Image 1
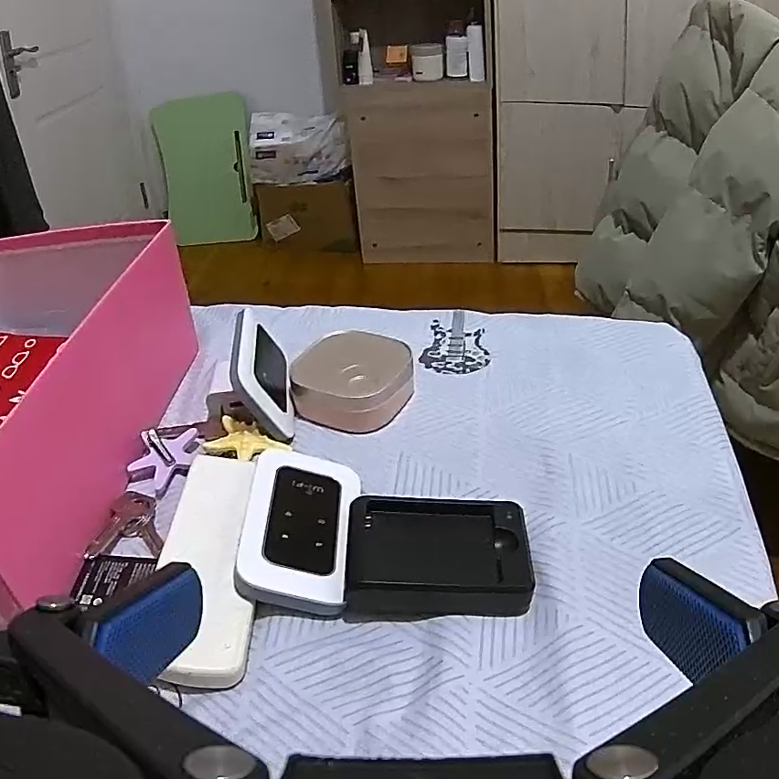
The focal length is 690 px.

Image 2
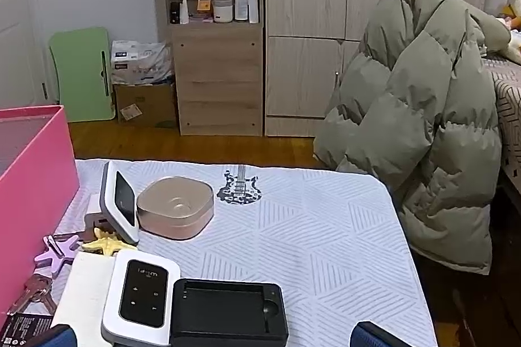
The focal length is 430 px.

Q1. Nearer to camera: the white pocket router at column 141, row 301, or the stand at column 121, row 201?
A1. white pocket router

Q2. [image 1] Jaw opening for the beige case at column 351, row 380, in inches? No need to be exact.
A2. 3

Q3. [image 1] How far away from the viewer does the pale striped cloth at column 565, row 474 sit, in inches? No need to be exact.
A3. 15

